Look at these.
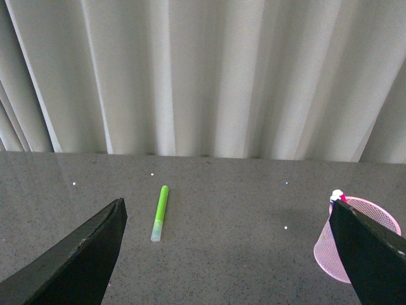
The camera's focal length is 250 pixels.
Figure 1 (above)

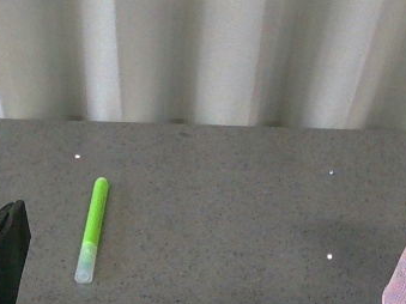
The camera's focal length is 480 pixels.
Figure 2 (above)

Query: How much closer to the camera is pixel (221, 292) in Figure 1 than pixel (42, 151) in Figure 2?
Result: 23.0 cm
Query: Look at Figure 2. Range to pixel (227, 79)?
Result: 62.3 cm
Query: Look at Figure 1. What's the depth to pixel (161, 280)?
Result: 37.0 cm
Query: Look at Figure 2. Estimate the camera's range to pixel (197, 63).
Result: 63.2 cm
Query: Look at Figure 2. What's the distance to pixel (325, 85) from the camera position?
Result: 64.9 cm
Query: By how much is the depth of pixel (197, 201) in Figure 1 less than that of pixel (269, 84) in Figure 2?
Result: 14.6 cm
